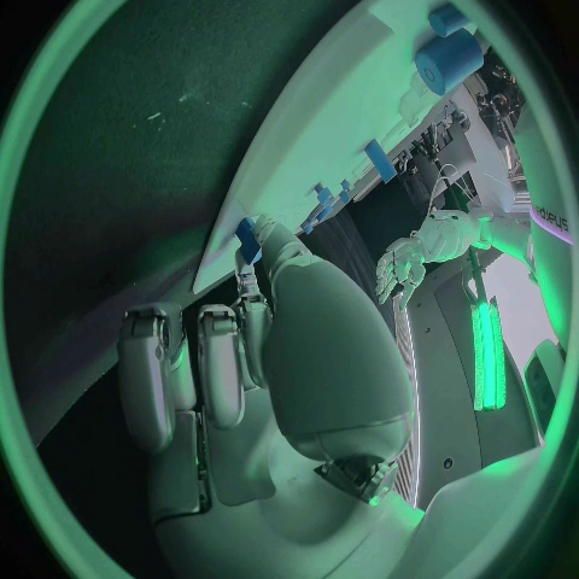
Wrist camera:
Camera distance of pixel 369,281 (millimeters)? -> Depth: 1729mm.
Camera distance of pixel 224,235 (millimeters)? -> Depth: 110mm.
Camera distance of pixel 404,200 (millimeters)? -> Depth: 1935mm.
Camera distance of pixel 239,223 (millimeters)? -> Depth: 111mm.
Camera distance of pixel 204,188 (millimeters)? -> Depth: 62mm.
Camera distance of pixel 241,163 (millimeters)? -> Depth: 65mm.
